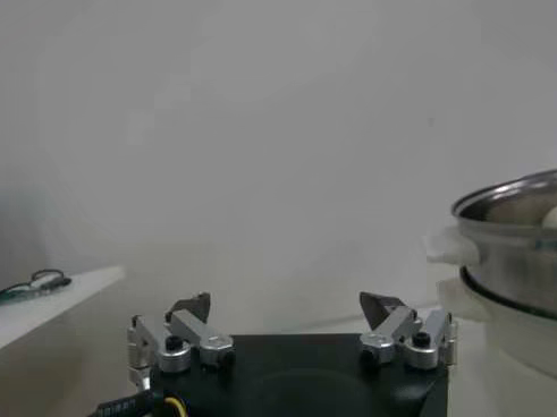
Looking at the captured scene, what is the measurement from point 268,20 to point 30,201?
60.3 cm

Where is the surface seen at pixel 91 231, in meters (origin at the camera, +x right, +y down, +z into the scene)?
(-0.386, 0.048, 0.751)

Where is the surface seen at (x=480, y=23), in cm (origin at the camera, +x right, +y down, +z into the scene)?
(32.9, -30.2, 61.5)

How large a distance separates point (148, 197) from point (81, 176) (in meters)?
0.149

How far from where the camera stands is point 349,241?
690mm

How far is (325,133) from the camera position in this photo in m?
0.669

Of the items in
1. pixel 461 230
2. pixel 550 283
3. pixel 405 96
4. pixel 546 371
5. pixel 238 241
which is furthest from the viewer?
pixel 238 241

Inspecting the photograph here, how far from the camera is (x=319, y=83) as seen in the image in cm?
66.0

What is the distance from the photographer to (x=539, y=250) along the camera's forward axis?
0.920ft

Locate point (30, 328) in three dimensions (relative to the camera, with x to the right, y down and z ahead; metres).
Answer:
(-0.293, 0.141, 0.424)

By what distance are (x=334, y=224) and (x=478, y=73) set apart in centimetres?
34.8

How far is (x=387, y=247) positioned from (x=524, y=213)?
253 millimetres

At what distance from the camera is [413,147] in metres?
0.653

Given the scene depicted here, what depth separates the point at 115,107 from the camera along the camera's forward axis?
0.712 metres

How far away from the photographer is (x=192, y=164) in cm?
70.7

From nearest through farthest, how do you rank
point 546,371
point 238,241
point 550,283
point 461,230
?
1. point 550,283
2. point 546,371
3. point 461,230
4. point 238,241

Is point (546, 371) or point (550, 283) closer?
point (550, 283)

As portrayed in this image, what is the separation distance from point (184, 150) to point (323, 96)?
27.7 centimetres

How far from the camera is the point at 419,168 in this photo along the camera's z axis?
25.85 inches

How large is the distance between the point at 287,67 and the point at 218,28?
14.5 cm

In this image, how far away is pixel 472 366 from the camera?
1.586ft

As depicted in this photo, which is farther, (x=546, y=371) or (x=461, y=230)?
(x=461, y=230)

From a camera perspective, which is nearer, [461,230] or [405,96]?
[461,230]
